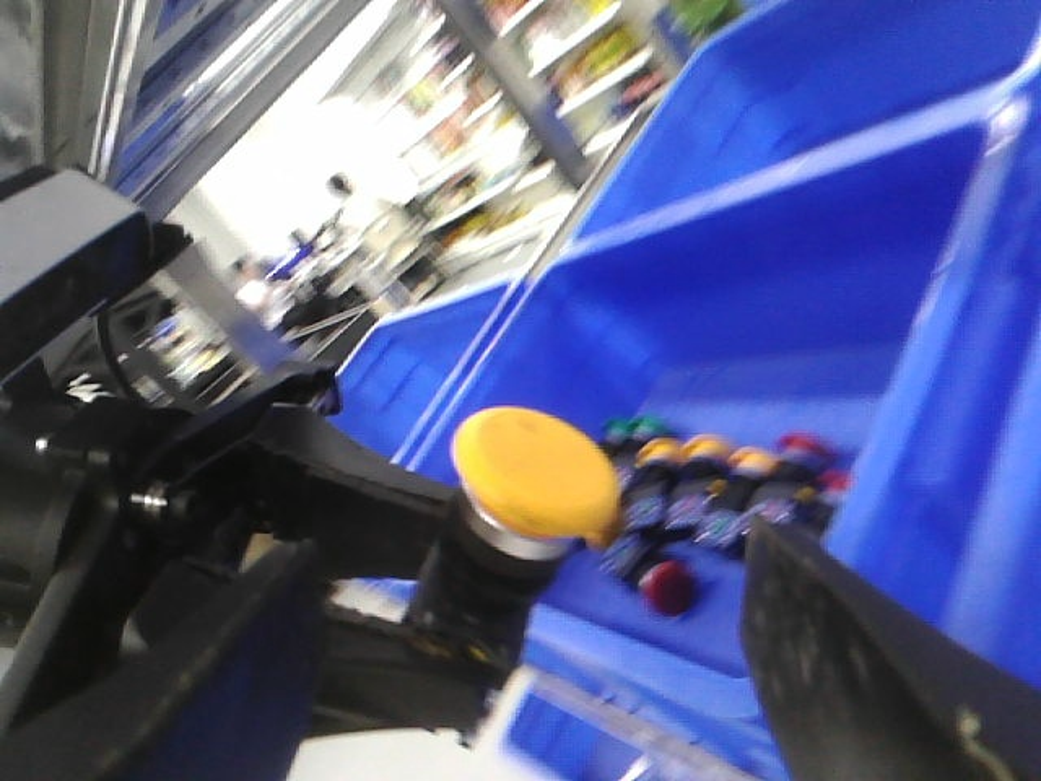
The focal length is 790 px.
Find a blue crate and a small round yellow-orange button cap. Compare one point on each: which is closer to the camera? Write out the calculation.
Blue crate: at (804, 74), depth ≈ 79.9 cm
Small round yellow-orange button cap: at (529, 467), depth ≈ 16.0 cm
Compare the depths: 16.0 < 79.9
Closer to the camera: small round yellow-orange button cap
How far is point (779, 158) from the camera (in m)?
0.859
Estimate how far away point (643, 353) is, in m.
0.762
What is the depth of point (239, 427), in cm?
19.1
